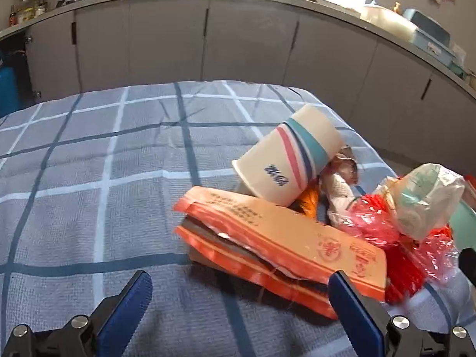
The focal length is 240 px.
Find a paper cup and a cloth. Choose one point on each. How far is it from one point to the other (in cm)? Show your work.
Paper cup: pixel (276, 170), depth ≈ 18.5 cm
Cloth: pixel (57, 201), depth ≈ 20.5 cm
Difference across the image ≈ 22.9 cm
Depth difference = 20.5 − 18.5 = 2.0 cm
Total distance = √(difference across the image² + depth difference²) = √(22.9² + 2.0²) = 23.0 cm
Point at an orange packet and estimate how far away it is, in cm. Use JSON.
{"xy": [304, 248], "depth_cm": 15.1}
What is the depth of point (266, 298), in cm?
17.8
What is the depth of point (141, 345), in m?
0.137
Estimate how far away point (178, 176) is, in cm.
25.3
